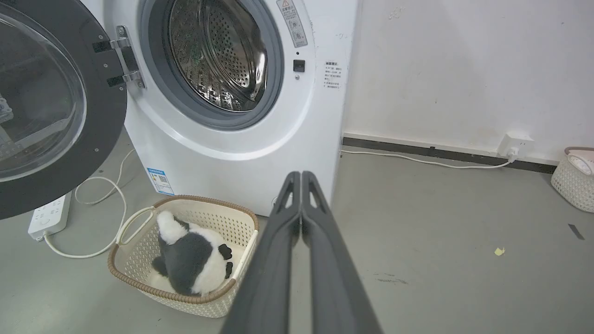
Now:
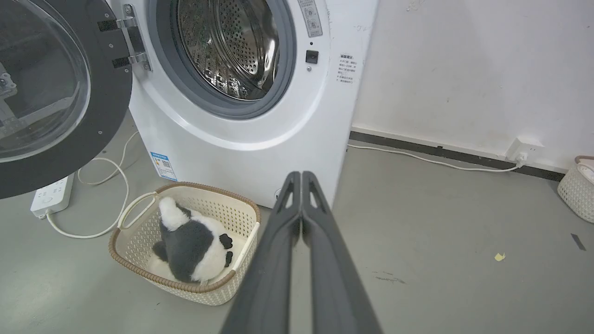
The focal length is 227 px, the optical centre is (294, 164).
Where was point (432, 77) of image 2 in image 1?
[418, 80]
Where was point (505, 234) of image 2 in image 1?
[503, 229]
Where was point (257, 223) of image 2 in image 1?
[255, 231]
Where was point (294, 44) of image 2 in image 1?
[281, 54]
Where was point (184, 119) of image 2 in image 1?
[179, 133]
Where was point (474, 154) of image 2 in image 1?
[467, 152]
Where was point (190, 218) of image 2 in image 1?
[188, 230]
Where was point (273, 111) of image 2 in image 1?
[265, 119]
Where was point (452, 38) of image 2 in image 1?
[434, 42]
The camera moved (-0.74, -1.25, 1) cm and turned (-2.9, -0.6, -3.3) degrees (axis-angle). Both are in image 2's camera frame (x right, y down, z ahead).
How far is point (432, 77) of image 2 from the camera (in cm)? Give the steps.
In image 1: (418, 80)
Lens distortion: small
Corrected for the turn = (418, 80) rotated by (2.9, 0.6, 3.3) degrees = (429, 74)
Shift in x = 429 - 432 = -3 px, too small to triangulate
Depth by eye ≈ 82.0 cm
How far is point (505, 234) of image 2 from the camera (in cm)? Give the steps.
In image 1: (503, 229)
Lens distortion: too large to triangulate
Depth by eye ≈ 69.1 cm
